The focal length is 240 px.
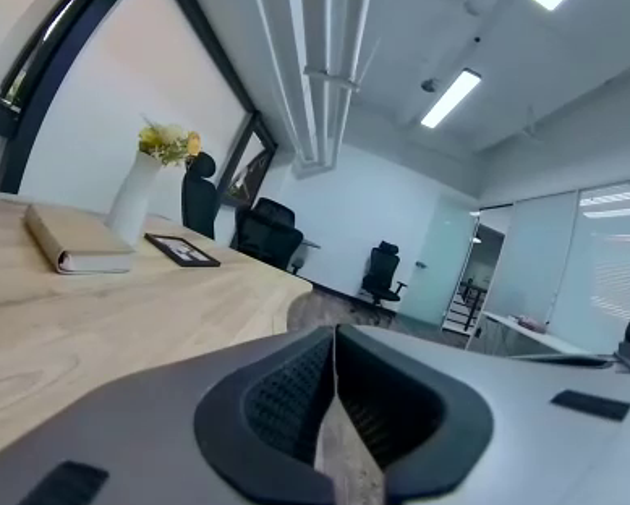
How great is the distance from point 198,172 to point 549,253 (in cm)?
340.3

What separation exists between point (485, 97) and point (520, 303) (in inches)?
102.63

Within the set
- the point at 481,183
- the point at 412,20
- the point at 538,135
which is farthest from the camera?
the point at 481,183

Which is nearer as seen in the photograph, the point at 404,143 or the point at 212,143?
the point at 212,143

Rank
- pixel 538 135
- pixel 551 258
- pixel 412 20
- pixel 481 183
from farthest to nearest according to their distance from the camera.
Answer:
pixel 481 183
pixel 538 135
pixel 551 258
pixel 412 20

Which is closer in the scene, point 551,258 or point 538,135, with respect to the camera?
point 551,258

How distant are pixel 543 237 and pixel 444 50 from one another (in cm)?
243.8

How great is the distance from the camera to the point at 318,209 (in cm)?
380.8

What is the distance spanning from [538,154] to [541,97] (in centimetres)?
85.3

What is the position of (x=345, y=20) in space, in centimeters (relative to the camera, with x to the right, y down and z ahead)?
(13.5, -112.8, 86.3)

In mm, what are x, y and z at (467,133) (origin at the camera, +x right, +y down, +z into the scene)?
(2489, -1883, 3230)

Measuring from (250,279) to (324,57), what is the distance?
4.647ft

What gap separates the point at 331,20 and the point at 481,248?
422.6 cm

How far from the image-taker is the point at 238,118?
188.8cm

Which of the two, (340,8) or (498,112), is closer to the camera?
(340,8)

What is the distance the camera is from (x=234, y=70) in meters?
1.38

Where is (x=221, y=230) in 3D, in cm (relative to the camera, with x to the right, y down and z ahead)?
(-102.2, -22.0, 257.9)

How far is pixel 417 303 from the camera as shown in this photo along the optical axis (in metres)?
3.89

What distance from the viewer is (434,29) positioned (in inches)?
63.27

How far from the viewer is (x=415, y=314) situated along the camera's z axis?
12.797 feet

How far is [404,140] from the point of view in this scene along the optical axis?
144.80 inches

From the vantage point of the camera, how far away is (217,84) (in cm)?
139.0

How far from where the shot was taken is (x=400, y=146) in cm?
369.1
